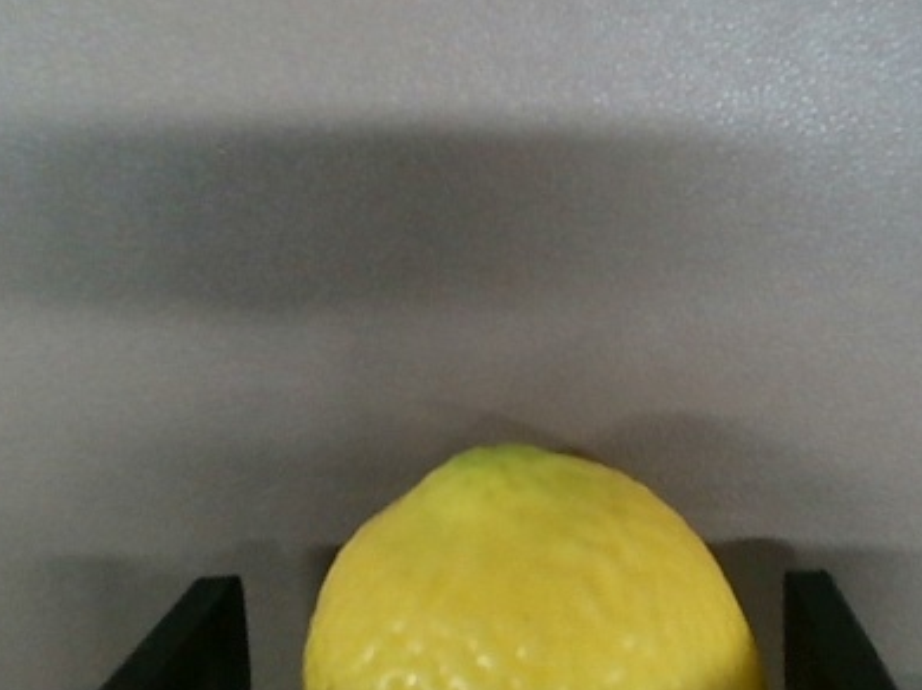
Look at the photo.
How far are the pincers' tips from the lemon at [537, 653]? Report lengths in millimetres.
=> 58mm
